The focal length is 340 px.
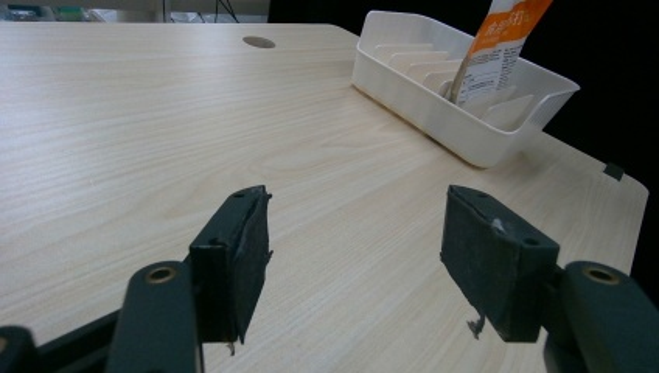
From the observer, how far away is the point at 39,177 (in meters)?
0.216

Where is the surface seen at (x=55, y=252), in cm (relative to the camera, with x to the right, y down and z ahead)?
(-14.8, 3.5, 18.0)

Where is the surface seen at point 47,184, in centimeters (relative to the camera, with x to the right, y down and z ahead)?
(-18.0, -0.2, 21.4)

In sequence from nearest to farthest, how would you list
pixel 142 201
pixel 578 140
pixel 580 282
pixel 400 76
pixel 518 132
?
pixel 580 282 < pixel 142 201 < pixel 518 132 < pixel 400 76 < pixel 578 140

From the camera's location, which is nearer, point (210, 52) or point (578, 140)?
point (210, 52)

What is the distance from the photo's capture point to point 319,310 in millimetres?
193

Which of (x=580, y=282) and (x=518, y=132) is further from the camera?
(x=518, y=132)

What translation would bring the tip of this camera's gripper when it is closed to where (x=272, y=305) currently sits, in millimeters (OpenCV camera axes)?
(-41, 59, 75)

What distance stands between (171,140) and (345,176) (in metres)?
0.149

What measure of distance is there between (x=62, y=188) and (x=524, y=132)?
39.8 cm

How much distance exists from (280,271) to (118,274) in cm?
8.8

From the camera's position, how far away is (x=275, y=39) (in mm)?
544

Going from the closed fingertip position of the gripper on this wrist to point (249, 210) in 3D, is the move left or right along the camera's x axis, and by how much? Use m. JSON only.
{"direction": "left", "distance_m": 0.029}

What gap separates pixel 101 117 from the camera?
279 mm

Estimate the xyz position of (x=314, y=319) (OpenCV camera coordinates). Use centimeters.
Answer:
(-0.8, 7.4, 18.8)

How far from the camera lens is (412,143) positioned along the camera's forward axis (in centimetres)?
37.7

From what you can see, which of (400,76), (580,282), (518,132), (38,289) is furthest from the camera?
(400,76)

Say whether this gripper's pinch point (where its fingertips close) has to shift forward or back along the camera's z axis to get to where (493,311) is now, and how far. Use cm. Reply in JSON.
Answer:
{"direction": "back", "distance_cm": 3.6}

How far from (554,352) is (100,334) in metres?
0.085

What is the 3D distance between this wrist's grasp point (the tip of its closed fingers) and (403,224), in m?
0.164

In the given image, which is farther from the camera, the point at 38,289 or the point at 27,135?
the point at 27,135

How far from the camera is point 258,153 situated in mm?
295

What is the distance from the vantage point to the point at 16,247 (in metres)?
0.177

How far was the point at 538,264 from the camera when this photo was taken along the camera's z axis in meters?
0.069

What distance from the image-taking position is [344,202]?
0.889 feet

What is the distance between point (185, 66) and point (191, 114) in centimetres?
11.1

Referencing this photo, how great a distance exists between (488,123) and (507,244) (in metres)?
0.310
